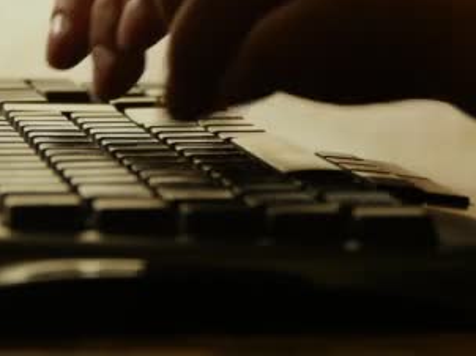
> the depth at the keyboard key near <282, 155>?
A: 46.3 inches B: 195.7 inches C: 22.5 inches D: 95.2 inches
C
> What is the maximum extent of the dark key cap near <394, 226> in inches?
0.7 inches
